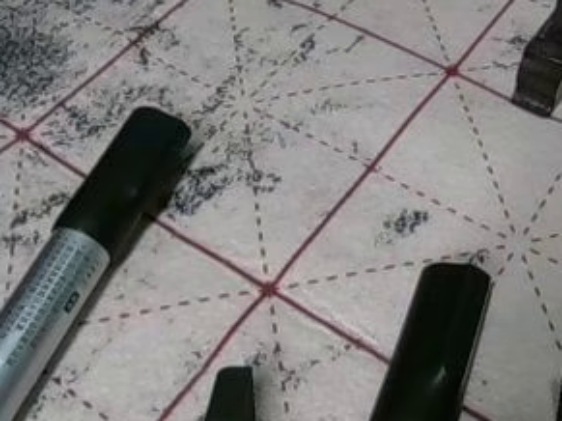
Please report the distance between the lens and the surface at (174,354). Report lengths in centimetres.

19.9

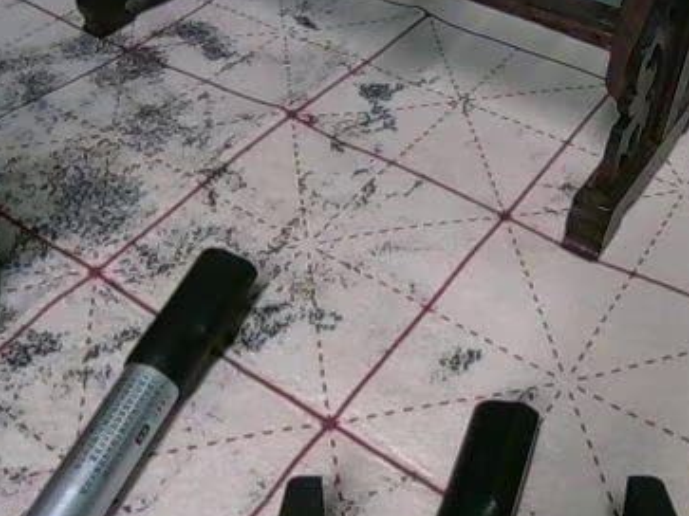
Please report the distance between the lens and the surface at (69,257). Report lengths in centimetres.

26.3

